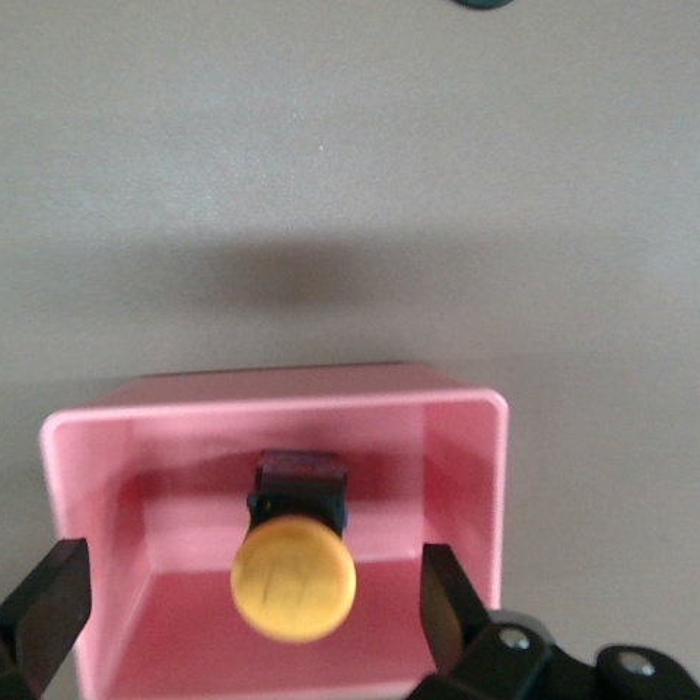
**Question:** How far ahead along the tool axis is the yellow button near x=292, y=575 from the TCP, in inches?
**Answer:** 0.2 inches

